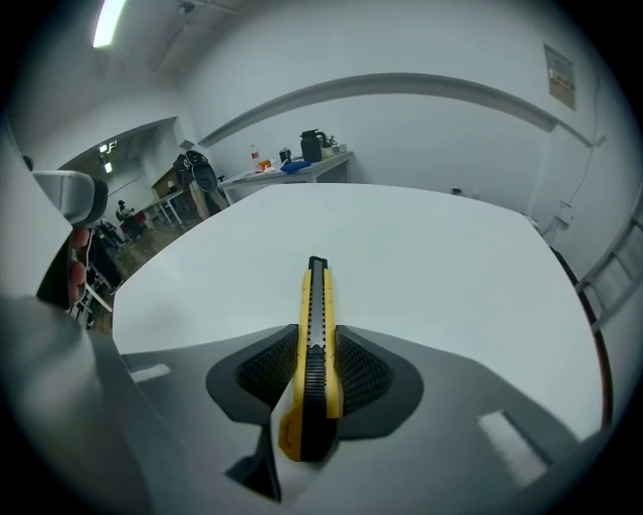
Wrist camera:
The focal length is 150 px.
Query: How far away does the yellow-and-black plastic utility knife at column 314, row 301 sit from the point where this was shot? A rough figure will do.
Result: About 12 centimetres
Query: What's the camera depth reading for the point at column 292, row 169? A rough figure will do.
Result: About 81 centimetres
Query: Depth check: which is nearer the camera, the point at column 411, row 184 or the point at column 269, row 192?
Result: The point at column 269, row 192
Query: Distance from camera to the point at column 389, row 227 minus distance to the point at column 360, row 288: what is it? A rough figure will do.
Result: About 7 centimetres
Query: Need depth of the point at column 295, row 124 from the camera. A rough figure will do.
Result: About 139 centimetres
